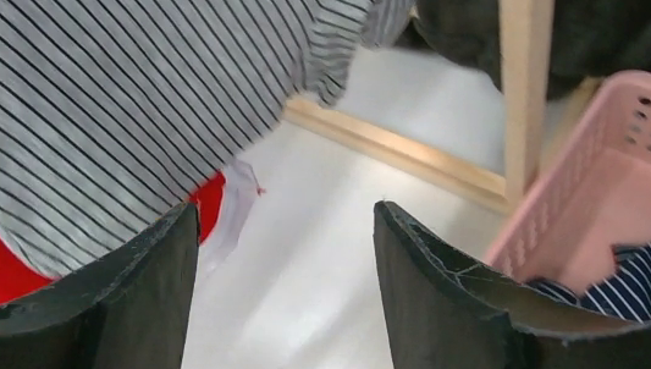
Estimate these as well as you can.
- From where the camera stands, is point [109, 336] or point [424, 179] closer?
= point [109, 336]
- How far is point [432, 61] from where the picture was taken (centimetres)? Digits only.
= 49.3
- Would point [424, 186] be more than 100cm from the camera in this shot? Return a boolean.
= false
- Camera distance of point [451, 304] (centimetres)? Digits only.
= 8.1
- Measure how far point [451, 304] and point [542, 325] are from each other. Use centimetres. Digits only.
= 1.7
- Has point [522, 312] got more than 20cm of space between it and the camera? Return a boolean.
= false
